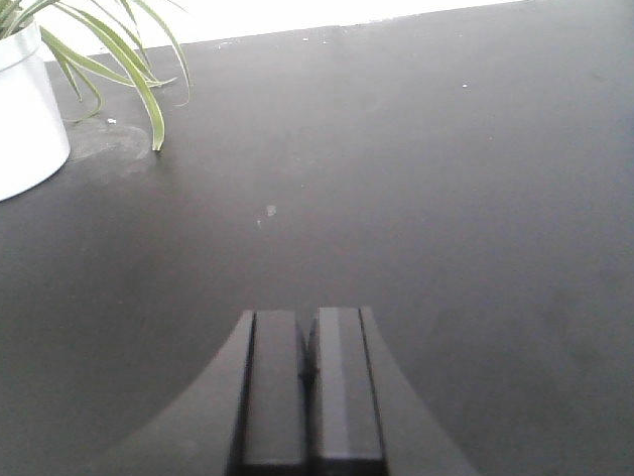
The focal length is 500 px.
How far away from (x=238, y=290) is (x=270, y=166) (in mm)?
154

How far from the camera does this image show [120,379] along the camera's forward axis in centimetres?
27.6

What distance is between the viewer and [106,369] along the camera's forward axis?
0.28 m

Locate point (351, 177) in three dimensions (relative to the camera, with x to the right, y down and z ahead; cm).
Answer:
(2.9, -5.0, 41.0)

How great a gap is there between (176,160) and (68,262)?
0.483ft

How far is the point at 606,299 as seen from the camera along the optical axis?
0.939 feet

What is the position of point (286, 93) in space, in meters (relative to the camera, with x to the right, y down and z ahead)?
(-0.035, -0.167, 0.564)

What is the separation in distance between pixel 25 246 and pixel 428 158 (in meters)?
0.33

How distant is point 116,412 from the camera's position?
26.0 centimetres

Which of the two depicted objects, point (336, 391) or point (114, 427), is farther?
point (114, 427)

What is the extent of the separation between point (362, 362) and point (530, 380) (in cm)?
18.7

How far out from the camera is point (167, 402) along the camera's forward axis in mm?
262

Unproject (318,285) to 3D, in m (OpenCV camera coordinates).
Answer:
(0.001, 0.031, 0.318)

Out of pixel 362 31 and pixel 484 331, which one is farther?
pixel 362 31

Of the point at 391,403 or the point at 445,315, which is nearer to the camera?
the point at 391,403

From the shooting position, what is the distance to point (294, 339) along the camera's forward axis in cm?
10.6

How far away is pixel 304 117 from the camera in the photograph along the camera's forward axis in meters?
0.51

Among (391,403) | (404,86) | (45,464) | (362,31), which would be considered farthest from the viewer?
(362,31)

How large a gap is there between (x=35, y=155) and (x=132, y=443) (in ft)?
1.50

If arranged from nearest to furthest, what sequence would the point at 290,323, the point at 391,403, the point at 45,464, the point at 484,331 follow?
the point at 391,403 < the point at 290,323 < the point at 45,464 < the point at 484,331

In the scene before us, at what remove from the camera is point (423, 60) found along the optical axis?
0.60m

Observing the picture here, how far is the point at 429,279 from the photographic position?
12.26 inches

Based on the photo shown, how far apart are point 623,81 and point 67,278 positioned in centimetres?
52.9
